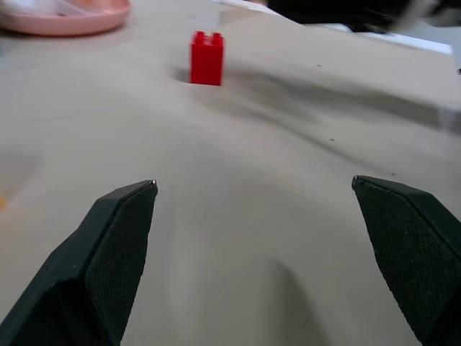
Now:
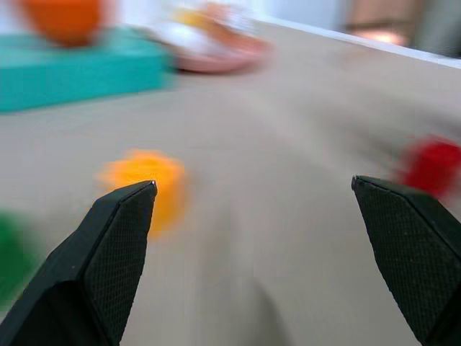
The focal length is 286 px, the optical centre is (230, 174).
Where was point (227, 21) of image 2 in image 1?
out of view
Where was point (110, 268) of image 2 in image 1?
on the gripper
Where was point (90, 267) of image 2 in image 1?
on the gripper
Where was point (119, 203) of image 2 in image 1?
on the gripper
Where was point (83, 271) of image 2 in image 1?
on the gripper
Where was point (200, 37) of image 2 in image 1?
out of view
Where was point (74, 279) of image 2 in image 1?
on the gripper
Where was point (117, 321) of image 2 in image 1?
on the gripper
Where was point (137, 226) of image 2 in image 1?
on the gripper
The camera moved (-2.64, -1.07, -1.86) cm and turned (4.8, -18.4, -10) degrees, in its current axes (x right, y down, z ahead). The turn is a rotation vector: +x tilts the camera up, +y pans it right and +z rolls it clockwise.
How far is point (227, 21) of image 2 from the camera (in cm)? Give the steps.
In image 1: out of view, so can't triangulate
Depth by eye ~ 40.7 cm
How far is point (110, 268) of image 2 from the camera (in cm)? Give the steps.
In image 1: it moves with the camera, so can't triangulate
Depth by eye ~ 6.5 cm
